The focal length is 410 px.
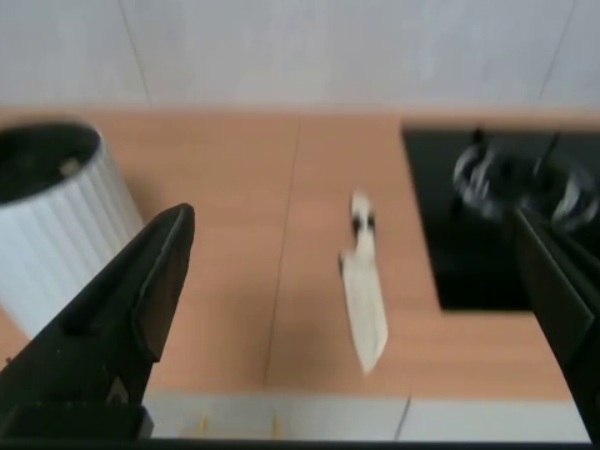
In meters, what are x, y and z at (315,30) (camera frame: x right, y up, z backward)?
(0.029, 0.354, -0.740)

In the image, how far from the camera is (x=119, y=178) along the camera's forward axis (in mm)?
402

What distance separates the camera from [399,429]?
18.41 inches

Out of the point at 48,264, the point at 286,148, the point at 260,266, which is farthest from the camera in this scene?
the point at 286,148

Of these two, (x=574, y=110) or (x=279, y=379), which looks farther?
(x=574, y=110)

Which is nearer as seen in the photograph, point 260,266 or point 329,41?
point 260,266

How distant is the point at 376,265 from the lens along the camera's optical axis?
51.5cm

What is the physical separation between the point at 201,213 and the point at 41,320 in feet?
0.867

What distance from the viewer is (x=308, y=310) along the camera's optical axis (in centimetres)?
47.0

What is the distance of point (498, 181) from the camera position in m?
0.614

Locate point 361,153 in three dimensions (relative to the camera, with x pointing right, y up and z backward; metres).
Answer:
(0.111, 0.127, -0.718)

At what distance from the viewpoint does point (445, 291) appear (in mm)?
479

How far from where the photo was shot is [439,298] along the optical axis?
0.473 meters

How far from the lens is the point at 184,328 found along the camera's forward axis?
0.458m

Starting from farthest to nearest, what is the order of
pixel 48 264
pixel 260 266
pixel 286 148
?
pixel 286 148 → pixel 260 266 → pixel 48 264

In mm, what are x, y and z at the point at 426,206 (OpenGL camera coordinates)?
(188, 27, -593)

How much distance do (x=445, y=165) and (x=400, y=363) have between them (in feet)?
1.236

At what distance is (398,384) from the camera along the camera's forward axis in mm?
401

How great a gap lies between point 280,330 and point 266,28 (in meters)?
0.554

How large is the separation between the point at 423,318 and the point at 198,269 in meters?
0.280

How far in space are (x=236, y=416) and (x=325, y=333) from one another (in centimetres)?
13.6

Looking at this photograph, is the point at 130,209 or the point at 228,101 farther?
the point at 228,101

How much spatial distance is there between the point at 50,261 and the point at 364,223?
1.169 feet
